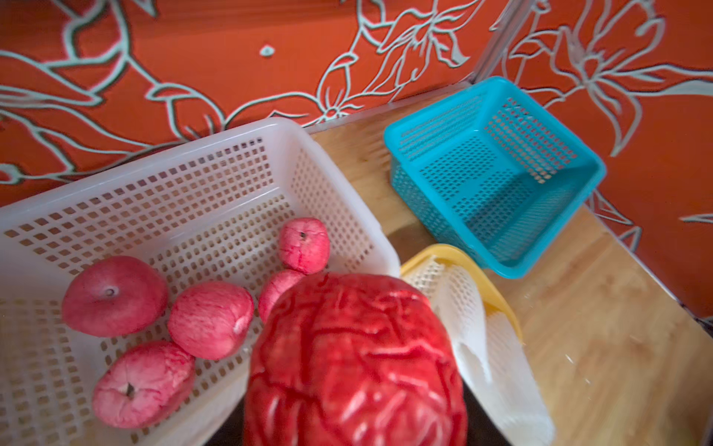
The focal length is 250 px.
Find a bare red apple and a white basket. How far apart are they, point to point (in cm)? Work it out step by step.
Bare red apple: at (115, 301), depth ≈ 23.5 cm
White basket: at (191, 209), depth ≈ 32.9 cm
Difference in the image plane ≈ 8.3 cm
Depth difference = 32.9 − 23.5 = 9.4 cm
Distance = √(difference in the image plane² + depth difference²) = √(8.3² + 9.4²) = 12.5 cm
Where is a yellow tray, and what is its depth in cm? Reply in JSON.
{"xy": [449, 256], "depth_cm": 35.0}
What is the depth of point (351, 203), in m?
0.308
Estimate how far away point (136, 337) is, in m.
0.282
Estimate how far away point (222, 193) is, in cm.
34.2
